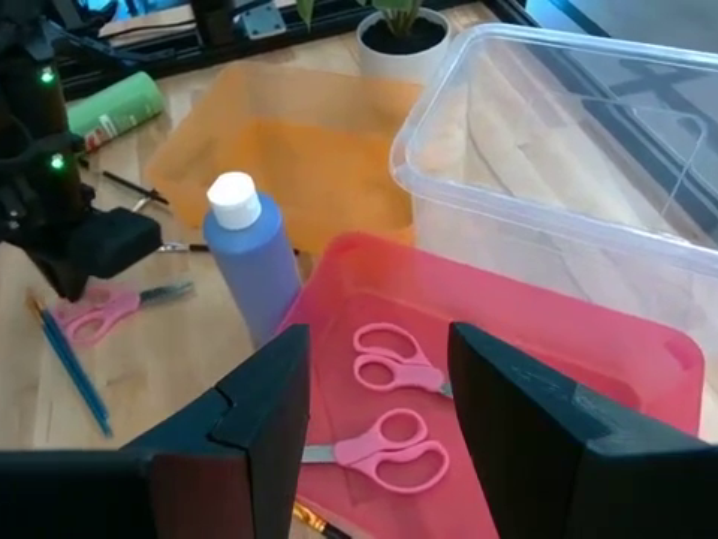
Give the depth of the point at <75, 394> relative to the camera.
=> Approximately 15.0 in.
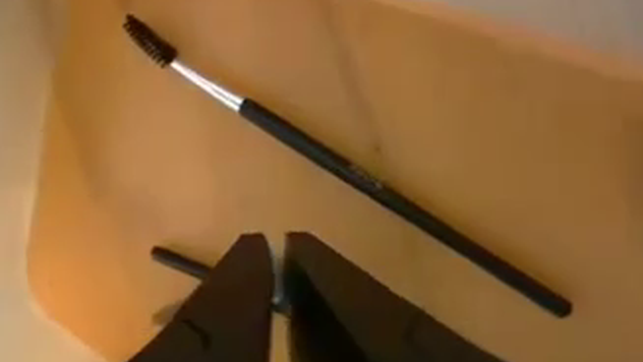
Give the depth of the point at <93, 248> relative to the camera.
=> Approximately 9.7 in.
